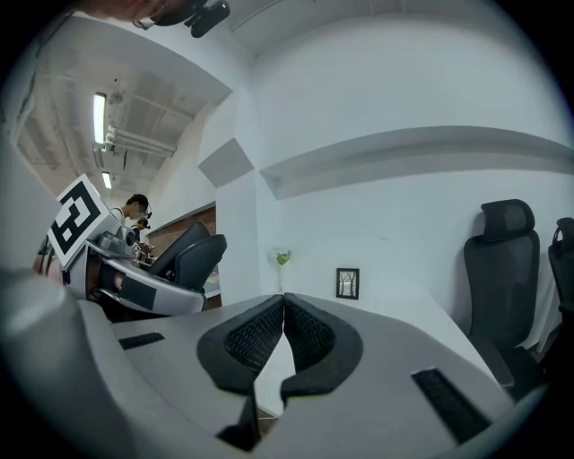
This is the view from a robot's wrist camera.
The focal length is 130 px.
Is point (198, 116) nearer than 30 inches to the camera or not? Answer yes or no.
No
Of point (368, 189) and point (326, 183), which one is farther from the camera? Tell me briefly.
Point (326, 183), I'd say.
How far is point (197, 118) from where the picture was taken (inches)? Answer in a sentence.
It's about 58.2 inches away.
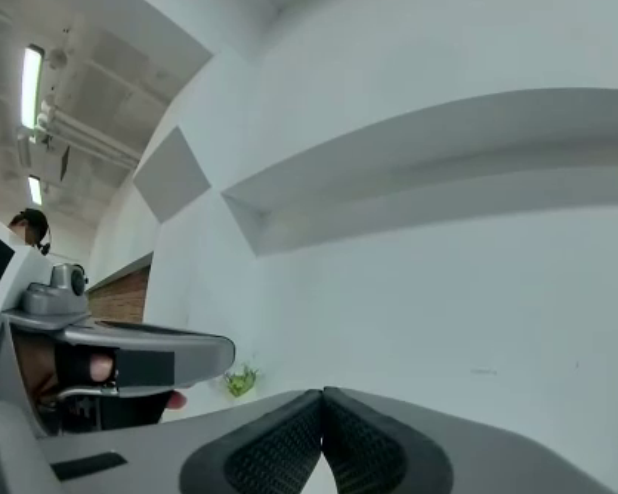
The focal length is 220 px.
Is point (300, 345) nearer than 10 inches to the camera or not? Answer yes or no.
No
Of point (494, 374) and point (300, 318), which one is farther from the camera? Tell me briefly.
Point (300, 318), I'd say.
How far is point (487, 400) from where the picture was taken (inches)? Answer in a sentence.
It's about 9.9 inches away.
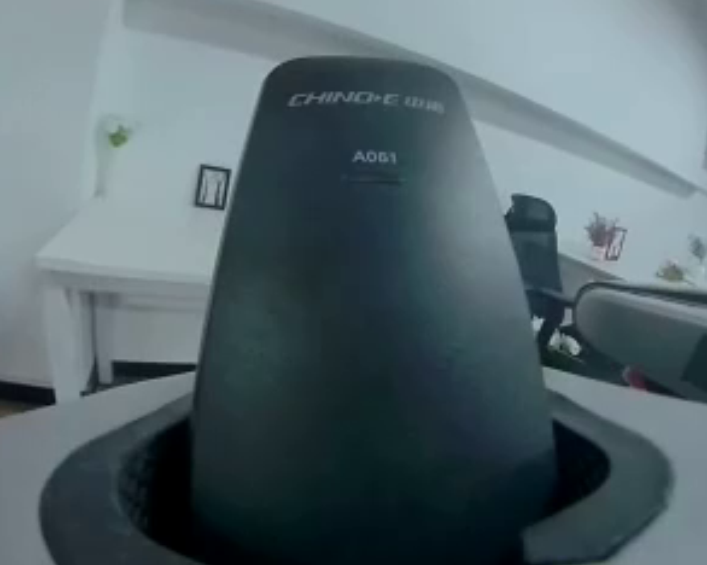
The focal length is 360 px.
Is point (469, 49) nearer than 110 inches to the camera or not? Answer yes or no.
Yes
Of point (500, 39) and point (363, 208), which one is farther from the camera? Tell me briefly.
Point (500, 39), I'd say.
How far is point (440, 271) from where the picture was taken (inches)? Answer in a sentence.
It's about 2.9 inches away.
